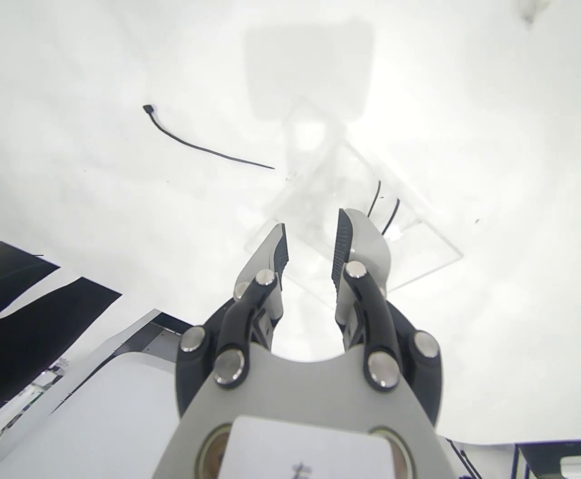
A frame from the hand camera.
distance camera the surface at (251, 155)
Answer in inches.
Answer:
roughly 5.6 in
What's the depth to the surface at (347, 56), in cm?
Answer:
roughly 10.5 cm
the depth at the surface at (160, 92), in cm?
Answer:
roughly 12.9 cm
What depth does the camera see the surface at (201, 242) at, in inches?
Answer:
roughly 7.9 in
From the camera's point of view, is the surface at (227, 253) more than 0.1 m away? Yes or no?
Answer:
yes
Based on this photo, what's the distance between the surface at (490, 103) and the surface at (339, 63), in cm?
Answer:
roughly 8.2 cm
